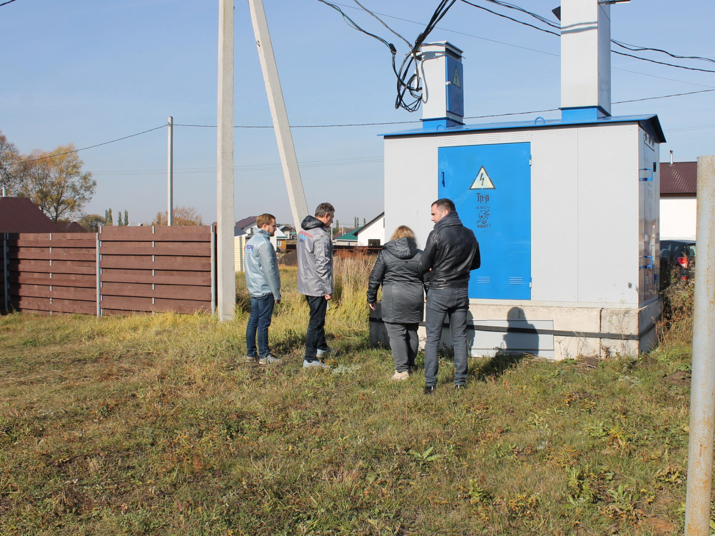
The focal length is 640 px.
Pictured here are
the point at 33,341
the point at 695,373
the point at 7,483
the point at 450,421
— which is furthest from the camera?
the point at 33,341

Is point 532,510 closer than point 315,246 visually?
Yes

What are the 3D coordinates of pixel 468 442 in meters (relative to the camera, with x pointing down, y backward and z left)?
(1.24, -4.53, -0.79)

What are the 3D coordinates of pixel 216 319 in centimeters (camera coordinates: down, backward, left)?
(82, -1038, 225)

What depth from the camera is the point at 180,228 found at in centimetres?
1097

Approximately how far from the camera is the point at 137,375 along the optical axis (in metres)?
6.94

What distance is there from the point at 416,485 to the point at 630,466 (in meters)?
1.36

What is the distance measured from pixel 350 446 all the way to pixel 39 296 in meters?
10.7

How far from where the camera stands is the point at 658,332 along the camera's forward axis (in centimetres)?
757

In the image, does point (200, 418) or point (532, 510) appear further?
point (200, 418)

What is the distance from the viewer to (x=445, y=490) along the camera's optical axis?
3760 millimetres

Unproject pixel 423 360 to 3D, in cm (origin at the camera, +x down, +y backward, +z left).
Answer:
(108, -749, -78)

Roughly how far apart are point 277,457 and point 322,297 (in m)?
2.98

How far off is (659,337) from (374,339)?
3.47 m

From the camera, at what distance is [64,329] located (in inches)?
417

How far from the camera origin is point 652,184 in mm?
7641

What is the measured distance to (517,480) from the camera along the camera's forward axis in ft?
12.5

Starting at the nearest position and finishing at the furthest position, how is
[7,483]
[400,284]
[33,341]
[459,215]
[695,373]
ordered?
[695,373]
[7,483]
[400,284]
[459,215]
[33,341]

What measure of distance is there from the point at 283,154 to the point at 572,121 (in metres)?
4.71

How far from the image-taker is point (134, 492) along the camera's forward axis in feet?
12.7

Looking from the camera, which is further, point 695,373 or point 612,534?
point 612,534

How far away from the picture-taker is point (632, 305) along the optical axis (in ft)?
22.4

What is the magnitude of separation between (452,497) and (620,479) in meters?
1.03
